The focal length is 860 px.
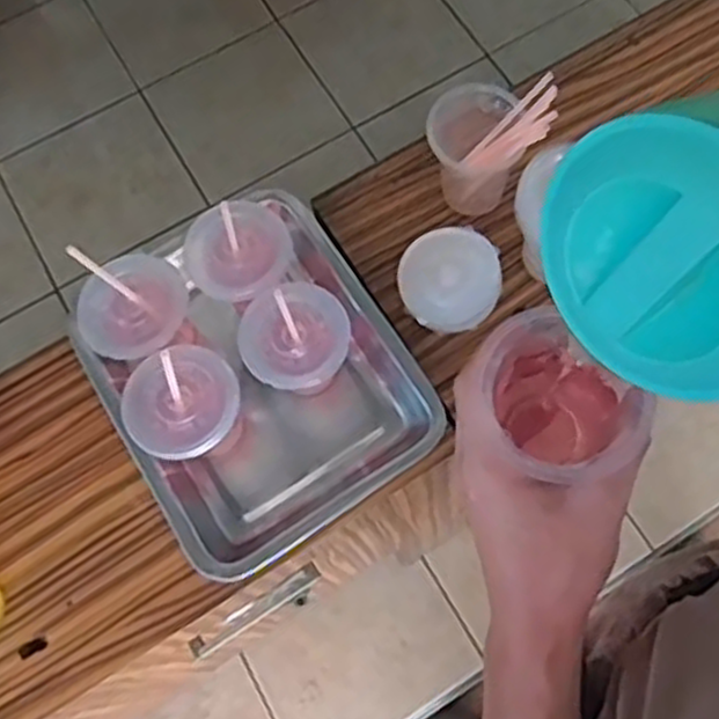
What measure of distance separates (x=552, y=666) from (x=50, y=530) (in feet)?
1.725

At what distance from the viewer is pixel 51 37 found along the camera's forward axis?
1687 millimetres

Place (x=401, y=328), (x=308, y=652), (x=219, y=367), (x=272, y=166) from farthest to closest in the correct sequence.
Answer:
(x=272, y=166) → (x=308, y=652) → (x=401, y=328) → (x=219, y=367)

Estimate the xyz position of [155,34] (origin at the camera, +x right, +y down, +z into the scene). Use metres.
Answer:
(-0.392, -0.631, 1.661)

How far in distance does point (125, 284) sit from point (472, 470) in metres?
0.413

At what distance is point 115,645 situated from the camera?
0.759 meters

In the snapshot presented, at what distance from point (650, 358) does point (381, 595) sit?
3.259ft

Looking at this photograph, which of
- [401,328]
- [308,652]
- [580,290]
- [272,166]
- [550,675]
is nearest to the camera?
[580,290]

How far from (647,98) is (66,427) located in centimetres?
66.1

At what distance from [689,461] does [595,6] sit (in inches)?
35.30

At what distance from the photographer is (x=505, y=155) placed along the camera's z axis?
0.734m

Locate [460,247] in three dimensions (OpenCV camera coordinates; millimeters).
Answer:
(93, -104, 783)

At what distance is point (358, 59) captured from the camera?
147.8 cm

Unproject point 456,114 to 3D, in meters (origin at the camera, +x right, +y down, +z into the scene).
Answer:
(0.086, -0.217, 0.745)

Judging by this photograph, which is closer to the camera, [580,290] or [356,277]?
[580,290]

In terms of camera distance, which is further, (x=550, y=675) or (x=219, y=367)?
(x=219, y=367)

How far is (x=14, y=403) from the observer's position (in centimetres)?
82.3

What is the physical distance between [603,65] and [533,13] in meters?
0.785

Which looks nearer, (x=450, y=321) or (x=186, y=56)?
(x=450, y=321)

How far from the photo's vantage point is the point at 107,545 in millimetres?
788

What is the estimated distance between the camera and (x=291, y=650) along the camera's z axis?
1291mm

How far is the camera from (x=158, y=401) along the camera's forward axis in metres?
0.714

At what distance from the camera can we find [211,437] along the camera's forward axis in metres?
0.709
